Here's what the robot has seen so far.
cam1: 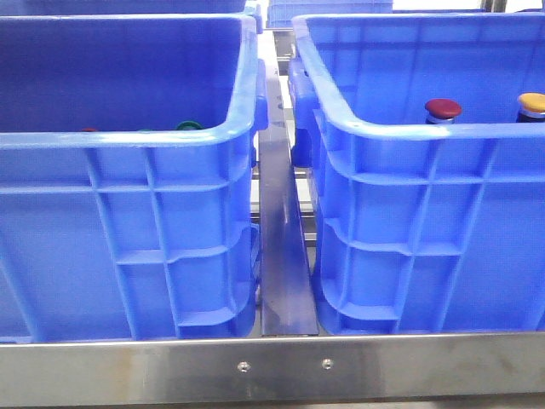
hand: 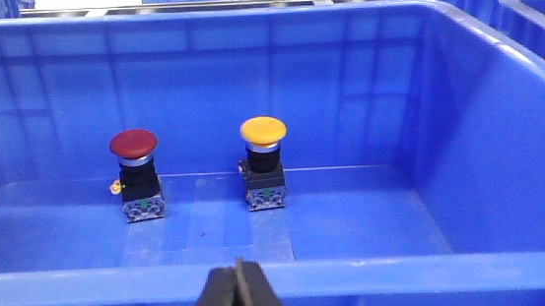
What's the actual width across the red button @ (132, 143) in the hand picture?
About 0.037 m across.
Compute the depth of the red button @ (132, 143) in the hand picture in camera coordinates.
Estimated at 0.382 m.
